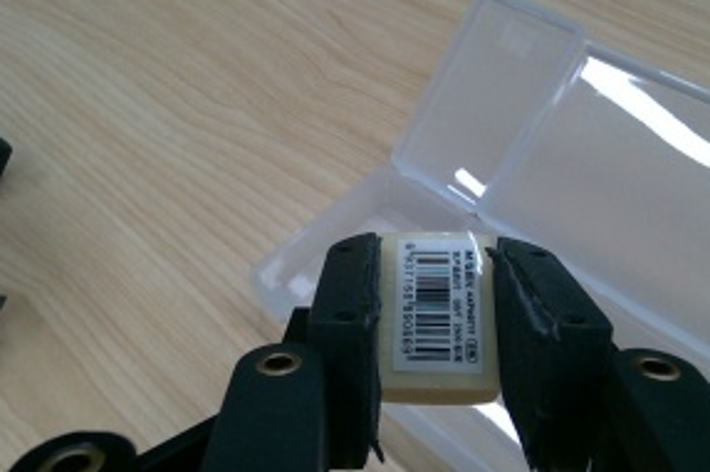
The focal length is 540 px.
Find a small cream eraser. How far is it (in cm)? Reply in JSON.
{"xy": [439, 349], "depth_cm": 9.4}
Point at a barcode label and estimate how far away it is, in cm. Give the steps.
Pixel: (439, 260)
Edge pixels: (397, 303), (478, 303)
Size in the image = 478 - 397 = 81 px
Physical size ≈ 1.5 cm
Depth = focal length * physical size / size in the image = 540 * 1.5 / 81 = 10.0 cm
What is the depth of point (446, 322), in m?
0.10
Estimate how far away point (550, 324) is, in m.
0.08
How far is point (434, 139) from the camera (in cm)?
20.4
